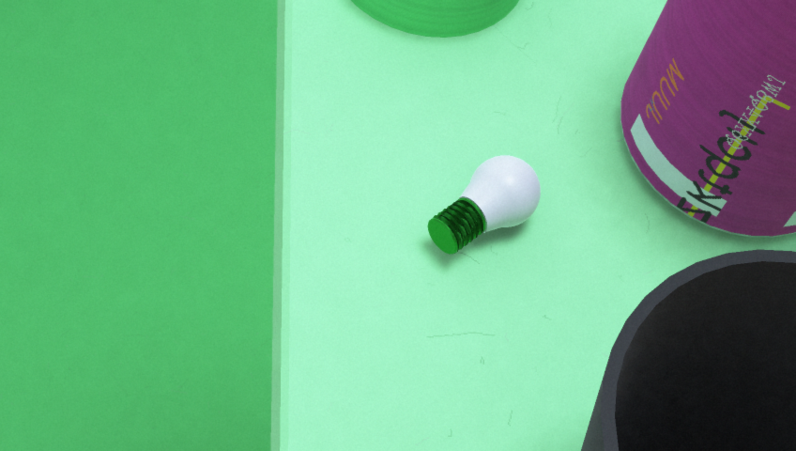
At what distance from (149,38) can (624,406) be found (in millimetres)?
1177

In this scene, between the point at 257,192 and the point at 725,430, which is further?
the point at 257,192

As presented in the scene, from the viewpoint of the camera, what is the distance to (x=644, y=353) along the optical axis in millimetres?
349

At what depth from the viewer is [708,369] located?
14.72 inches

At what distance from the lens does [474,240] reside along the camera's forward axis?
1.440 ft

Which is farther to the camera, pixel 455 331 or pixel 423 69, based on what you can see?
pixel 423 69

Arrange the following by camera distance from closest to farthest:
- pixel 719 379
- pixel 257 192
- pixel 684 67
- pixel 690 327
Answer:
pixel 690 327 < pixel 719 379 < pixel 684 67 < pixel 257 192

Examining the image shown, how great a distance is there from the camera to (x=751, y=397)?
15.02 inches

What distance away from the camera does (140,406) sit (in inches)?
50.95

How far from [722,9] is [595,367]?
103 mm

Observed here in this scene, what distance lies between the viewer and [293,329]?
0.415 meters

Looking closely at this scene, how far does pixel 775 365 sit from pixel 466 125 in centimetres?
13.0

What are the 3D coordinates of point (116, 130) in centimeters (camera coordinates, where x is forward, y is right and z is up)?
(142.6, -26.0, 8.8)

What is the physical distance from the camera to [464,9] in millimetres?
463

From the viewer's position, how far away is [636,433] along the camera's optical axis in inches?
15.36

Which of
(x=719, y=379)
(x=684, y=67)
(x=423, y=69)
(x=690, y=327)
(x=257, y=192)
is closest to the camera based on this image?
(x=690, y=327)

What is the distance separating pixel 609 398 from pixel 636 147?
0.492ft

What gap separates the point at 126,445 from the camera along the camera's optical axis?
1.275 meters

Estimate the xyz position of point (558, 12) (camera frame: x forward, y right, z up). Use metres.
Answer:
(0.486, 0.051, 0.067)

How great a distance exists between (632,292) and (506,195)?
0.155 ft

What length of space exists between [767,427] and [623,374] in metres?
0.063

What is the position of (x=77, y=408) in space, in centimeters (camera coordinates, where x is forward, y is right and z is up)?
(128.4, -26.7, -15.2)
